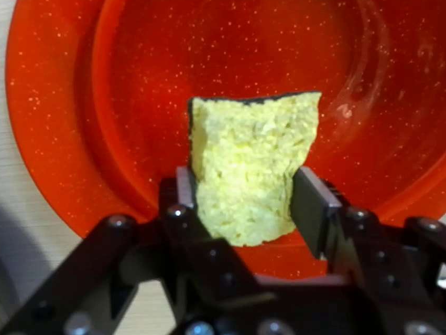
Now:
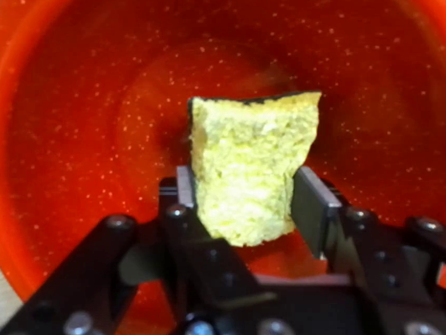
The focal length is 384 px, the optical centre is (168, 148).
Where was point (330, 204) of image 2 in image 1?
on the gripper
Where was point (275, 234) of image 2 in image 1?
moved
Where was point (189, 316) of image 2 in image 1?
on the gripper
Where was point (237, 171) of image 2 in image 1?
moved
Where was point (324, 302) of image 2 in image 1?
on the gripper
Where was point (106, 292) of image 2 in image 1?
on the gripper
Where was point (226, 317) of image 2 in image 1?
on the gripper
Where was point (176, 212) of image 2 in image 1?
on the gripper
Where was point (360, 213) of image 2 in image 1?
on the gripper
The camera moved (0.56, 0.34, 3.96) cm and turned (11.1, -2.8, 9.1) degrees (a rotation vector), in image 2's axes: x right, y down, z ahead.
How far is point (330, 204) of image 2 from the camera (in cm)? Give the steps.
Match in image 1: it moves with the camera, so can't triangulate
Depth by eye ≈ 13.3 cm
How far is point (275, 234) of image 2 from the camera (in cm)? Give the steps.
Match in image 1: it moved, so can't triangulate
Depth by eye ≈ 16.2 cm
